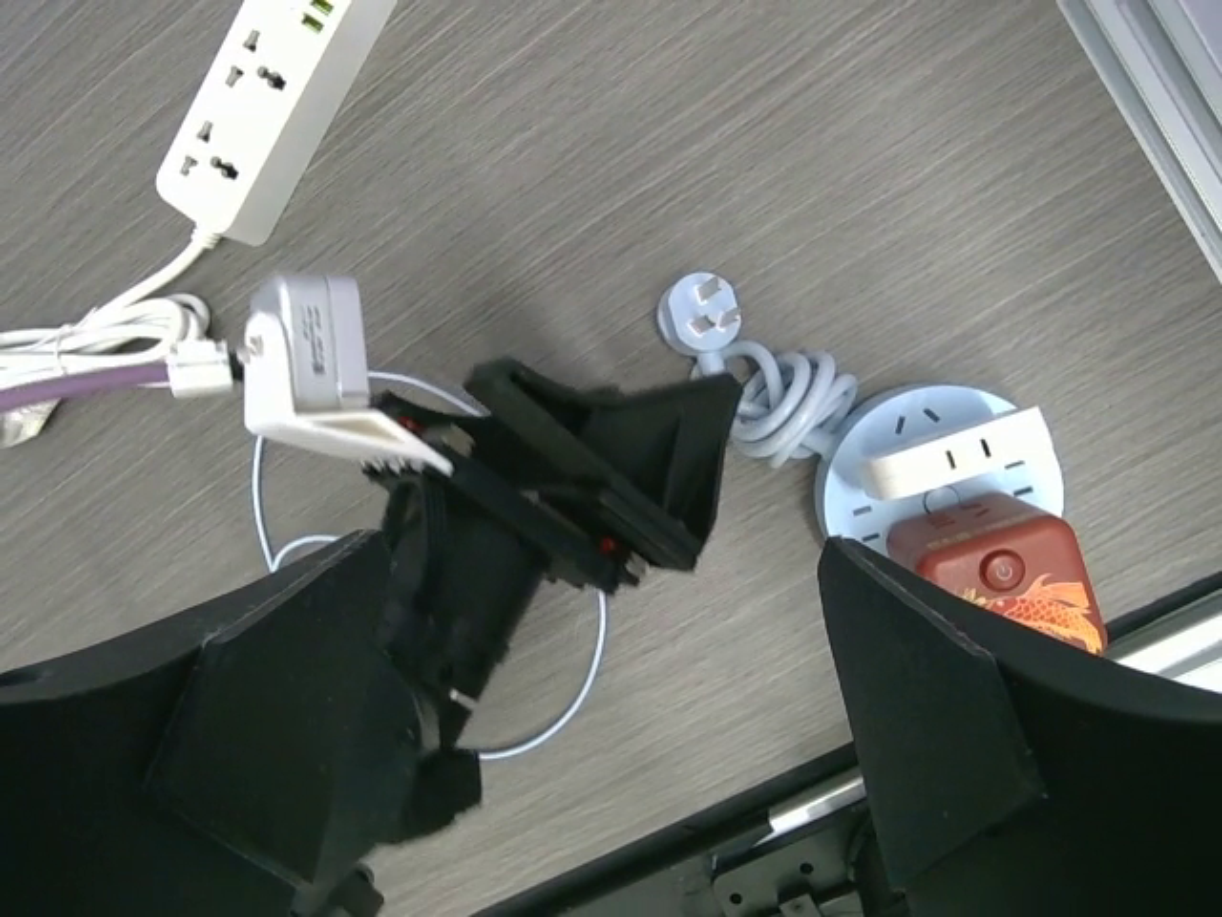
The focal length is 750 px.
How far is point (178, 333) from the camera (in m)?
0.38
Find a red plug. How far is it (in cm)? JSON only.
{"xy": [995, 575], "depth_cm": 26.6}
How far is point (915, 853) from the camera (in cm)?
10.1
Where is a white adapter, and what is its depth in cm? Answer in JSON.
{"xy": [949, 455], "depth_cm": 26.4}
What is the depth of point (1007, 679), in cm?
7.8
